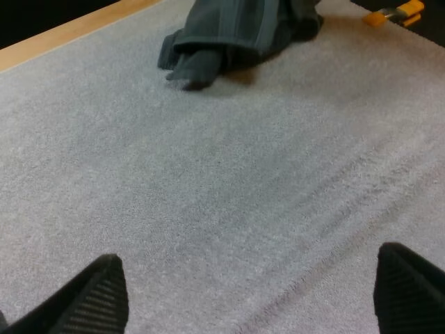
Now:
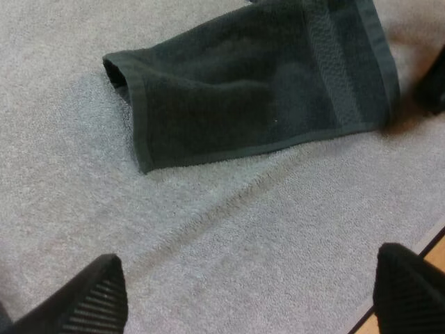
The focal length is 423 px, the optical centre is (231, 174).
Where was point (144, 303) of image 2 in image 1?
out of view
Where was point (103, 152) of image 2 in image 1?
[145, 266]
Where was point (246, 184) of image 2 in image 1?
[282, 290]
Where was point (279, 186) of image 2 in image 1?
[315, 290]
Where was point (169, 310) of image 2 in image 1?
out of view
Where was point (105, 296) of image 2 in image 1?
on the gripper
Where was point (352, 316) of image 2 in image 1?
out of view
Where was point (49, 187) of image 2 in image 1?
hidden
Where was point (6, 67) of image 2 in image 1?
[58, 192]
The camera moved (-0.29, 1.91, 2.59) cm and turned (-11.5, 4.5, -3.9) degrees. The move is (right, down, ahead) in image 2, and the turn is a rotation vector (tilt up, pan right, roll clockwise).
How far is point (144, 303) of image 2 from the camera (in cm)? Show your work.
Match in image 1: out of view, so can't triangulate
Estimated depth ≈ 33.1 cm
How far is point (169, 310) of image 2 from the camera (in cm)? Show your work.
Match in image 1: out of view, so can't triangulate
Estimated depth ≈ 33.1 cm
